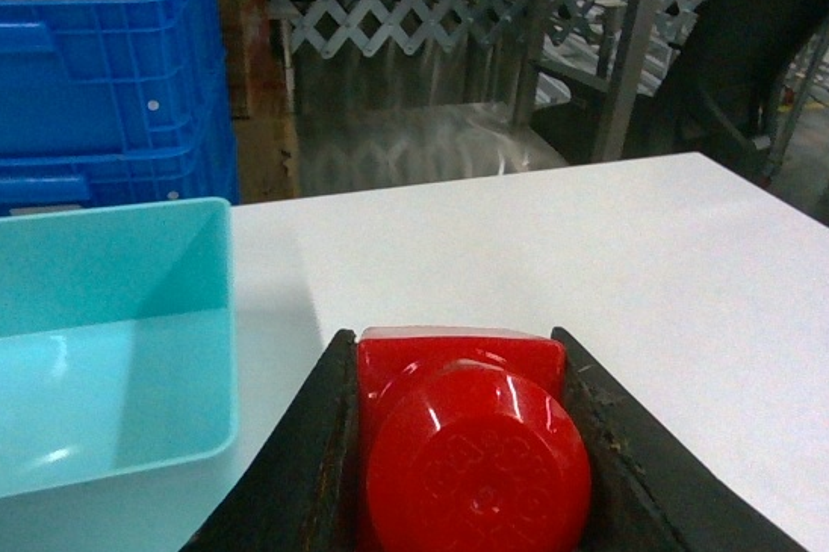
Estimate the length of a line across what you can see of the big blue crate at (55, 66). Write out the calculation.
Real span ≈ 15.6 cm
Opposite edges: (47, 0), (67, 154)
Apparent span = √((67 - 47)² + (154 - 0)²) = 155 px
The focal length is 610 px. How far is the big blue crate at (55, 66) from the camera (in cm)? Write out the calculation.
Depth = focal length × real span / apparent span = 610 × 15.6 / 155 = 61.4 cm
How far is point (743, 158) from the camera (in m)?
1.298
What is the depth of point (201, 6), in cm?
77.8
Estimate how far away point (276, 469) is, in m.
0.068
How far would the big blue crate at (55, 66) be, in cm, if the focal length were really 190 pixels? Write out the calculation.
Depth = focal length × real span / apparent span = 190 × 15.6 / 155 = 19.1 cm
